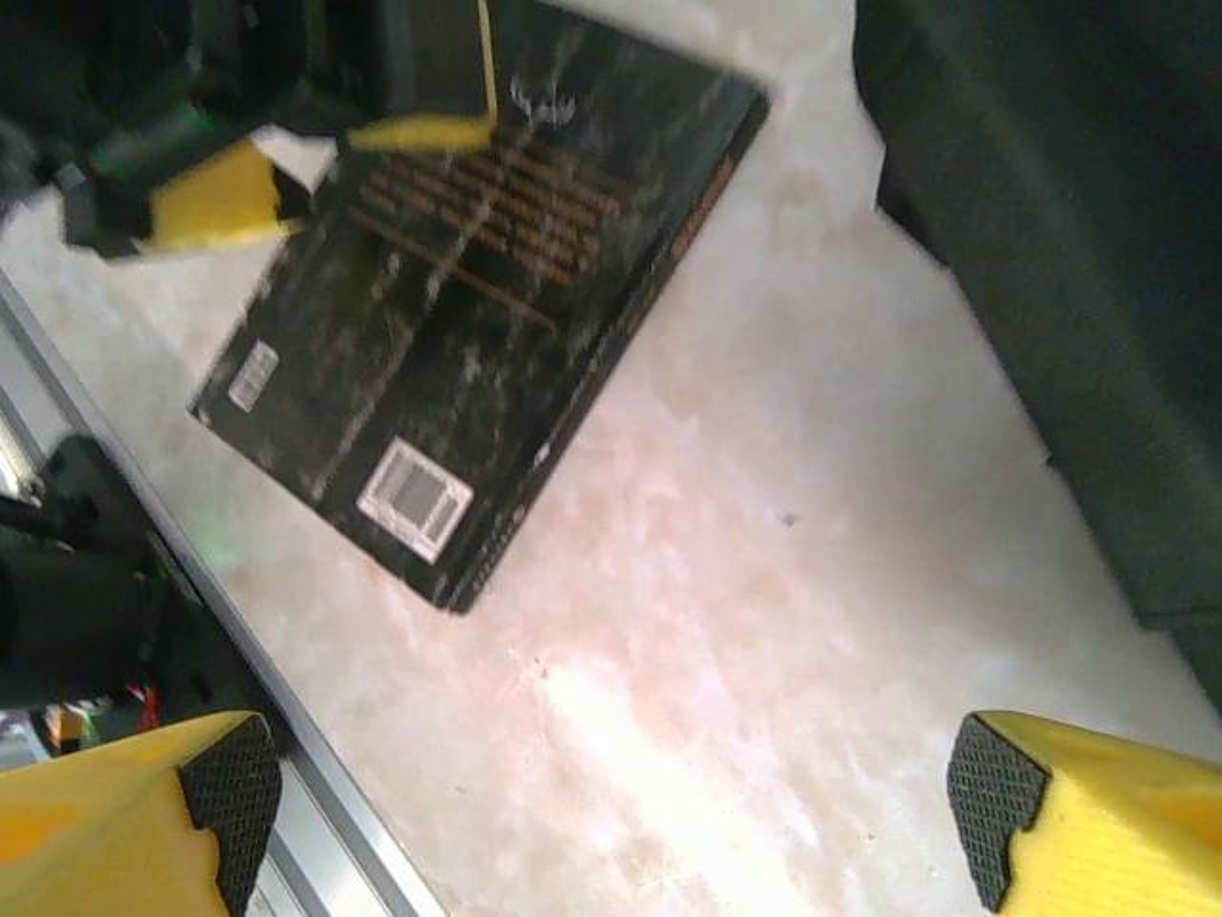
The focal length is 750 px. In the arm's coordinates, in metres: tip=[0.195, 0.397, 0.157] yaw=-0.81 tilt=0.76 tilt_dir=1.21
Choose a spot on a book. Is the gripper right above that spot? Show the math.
Book: pixel (478, 285)
Where the gripper would land: (797, 681)
Offset right in the image ≈ -0.102 m
Offset up in the image ≈ 0.137 m
Image right, in the arm's axes = (cos(yaw), sin(yaw)) = (cos(-0.81), sin(-0.81)) = (0.689, -0.724)
Image up, in the arm's axes = (-sin(yaw), cos(yaw)) = (0.724, 0.689)
Move = offset right · image right + offset up · image up = -0.102 · (0.689, -0.724) + 0.137 · (0.724, 0.689) = (0.029, 0.168) m
New position = tip + move = (0.195, 0.397) + (0.029, 0.168) = (0.224, 0.565) m
Distance to move = √(0.029² + 0.168²) = 0.170 m
Lined up (within 0.02 m)? 0.170 ≥ 0.02, so no
